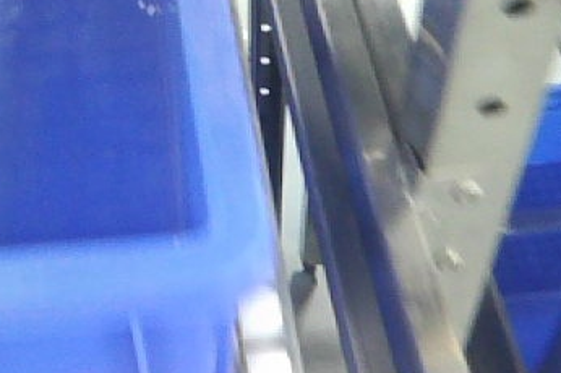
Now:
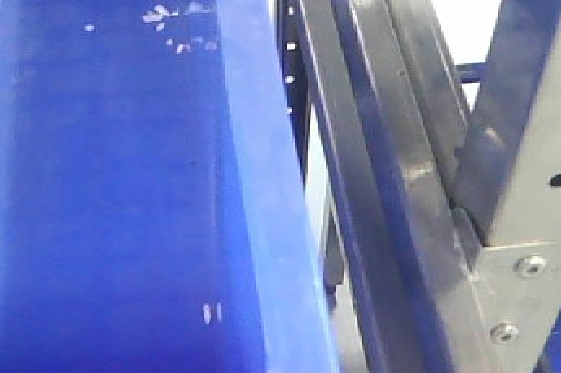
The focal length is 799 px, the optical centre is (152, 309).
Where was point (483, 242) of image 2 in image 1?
[426, 174]
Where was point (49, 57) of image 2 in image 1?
[29, 21]
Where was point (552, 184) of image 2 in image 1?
[481, 113]
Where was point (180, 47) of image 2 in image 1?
[152, 10]
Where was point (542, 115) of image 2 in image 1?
[467, 46]
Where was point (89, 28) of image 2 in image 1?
out of view
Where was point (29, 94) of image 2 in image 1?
[11, 54]
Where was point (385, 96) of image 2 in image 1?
[340, 49]
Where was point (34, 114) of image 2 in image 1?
[16, 72]
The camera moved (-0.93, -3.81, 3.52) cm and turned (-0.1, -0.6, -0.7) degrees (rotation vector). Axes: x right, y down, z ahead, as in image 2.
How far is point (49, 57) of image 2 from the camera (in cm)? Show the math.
Same point in image 1: (29, 21)
Lens distortion: small
Corrected for the turn = (29, 21) rotated by (0.1, 0.6, 0.7) degrees = (41, 18)
Shift in y = 18 - 57 = -39 px
Pixels from centre = 18 - 309 = -291 px
Depth = (focal length * move down - pixels from centre * move ahead) / shift = (799 * (-3.81) - (-291) * 3.52) / (-39) = (-3044.19 - (-1024.32)) / (-39) = -2019.87 / (-39) = 51.8 cm
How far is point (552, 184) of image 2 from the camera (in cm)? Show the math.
Same point in image 1: (481, 113)
Lens distortion: small
Corrected for the turn = (481, 113) rotated by (0.1, 0.6, 0.7) degrees = (493, 115)
Shift in y = 115 - 184 = -69 px
Pixels from centre = 115 - 309 = -194 px
Depth = (focal length * move down - pixels from centre * move ahead) / shift = (799 * (-3.81) - (-194) * 3.52) / (-69) = (-3044.19 - (-682.88)) / (-69) = -2361.31 / (-69) = 34.2 cm
